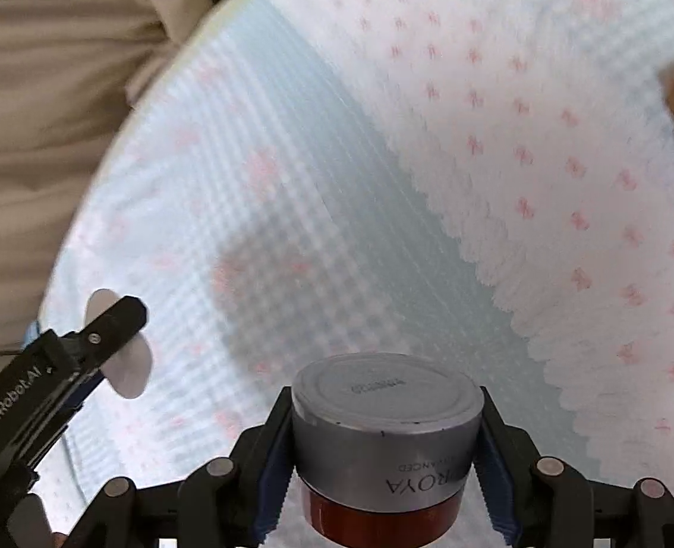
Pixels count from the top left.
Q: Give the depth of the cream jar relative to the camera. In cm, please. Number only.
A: 7.7
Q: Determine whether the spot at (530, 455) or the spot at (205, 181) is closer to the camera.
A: spot at (530, 455)
